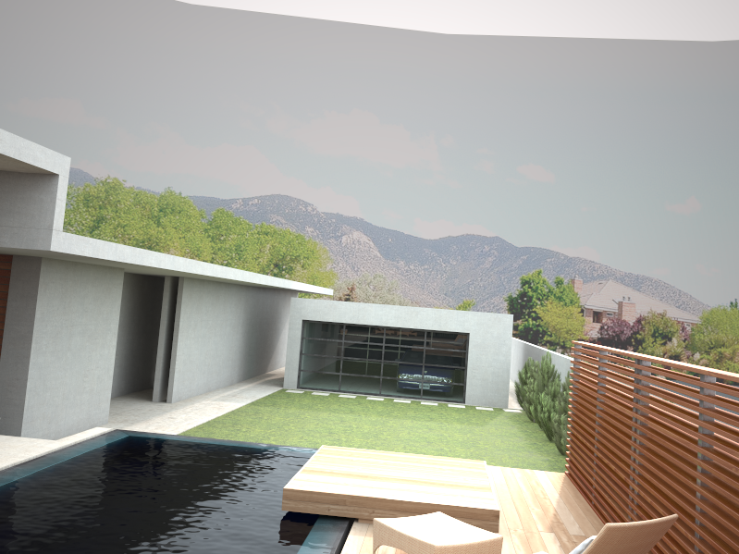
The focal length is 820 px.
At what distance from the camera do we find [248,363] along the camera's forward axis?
2694 centimetres

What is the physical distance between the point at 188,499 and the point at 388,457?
2.64 metres

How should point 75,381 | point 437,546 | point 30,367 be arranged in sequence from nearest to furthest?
point 437,546 < point 30,367 < point 75,381

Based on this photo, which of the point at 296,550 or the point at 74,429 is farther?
the point at 74,429

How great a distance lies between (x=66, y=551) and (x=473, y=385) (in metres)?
19.3

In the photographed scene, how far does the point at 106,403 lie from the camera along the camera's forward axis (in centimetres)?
1560

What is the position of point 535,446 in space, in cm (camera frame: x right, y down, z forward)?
(346, 353, 1744)

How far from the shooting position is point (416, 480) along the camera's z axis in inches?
339

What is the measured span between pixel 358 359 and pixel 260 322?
4.64 meters

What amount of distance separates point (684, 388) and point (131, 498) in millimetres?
5086

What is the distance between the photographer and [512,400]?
27.2m

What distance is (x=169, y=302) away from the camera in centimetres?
1972

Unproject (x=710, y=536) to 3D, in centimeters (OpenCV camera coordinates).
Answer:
(215, 163, 529)

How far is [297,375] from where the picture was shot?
2526 cm

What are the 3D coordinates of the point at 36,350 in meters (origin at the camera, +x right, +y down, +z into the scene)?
(-5.14, 1.12, 12.68)

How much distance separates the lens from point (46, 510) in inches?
287

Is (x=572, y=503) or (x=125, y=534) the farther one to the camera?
(x=572, y=503)

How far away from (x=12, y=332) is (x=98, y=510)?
611cm

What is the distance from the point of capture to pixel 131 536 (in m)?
6.73

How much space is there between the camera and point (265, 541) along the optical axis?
6904 mm

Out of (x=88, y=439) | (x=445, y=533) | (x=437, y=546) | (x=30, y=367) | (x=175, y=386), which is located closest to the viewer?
(x=437, y=546)

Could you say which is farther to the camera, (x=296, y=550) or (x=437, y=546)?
(x=296, y=550)

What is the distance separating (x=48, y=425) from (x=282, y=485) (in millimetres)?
6037
